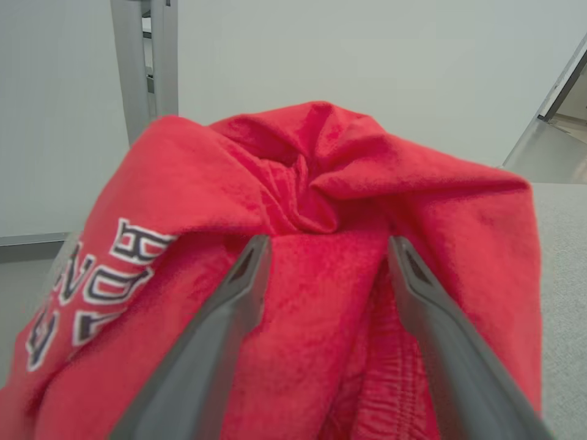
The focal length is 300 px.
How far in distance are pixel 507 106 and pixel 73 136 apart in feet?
3.154

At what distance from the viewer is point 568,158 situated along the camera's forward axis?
232.3 centimetres

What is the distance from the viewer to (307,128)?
0.445 feet

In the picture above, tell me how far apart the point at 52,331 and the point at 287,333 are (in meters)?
0.064

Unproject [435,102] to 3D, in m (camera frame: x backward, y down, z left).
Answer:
(-0.660, -0.271, -0.327)

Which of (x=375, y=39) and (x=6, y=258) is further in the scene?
(x=6, y=258)

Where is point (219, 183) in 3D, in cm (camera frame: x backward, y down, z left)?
(-10.6, -1.3, 2.6)

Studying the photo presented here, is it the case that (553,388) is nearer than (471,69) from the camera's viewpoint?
Yes

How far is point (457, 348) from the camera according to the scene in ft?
0.208

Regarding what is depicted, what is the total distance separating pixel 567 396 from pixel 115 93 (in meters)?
0.608

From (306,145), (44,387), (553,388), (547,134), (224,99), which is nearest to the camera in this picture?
(44,387)

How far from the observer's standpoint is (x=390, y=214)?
0.399 feet

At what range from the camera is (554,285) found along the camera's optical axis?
0.249 m

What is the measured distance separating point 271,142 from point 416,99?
0.625 m

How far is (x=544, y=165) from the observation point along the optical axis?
6.686ft

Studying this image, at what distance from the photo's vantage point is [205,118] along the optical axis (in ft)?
1.735

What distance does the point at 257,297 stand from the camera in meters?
0.090

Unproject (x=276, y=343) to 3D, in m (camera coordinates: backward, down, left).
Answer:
(-0.092, 0.038, 0.005)

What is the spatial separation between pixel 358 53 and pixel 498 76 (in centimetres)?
39.7

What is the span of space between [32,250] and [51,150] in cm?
25.4

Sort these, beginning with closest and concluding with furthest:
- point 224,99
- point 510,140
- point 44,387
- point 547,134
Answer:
point 44,387 < point 224,99 < point 510,140 < point 547,134

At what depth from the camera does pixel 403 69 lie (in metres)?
0.584

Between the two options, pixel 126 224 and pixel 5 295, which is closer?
pixel 126 224
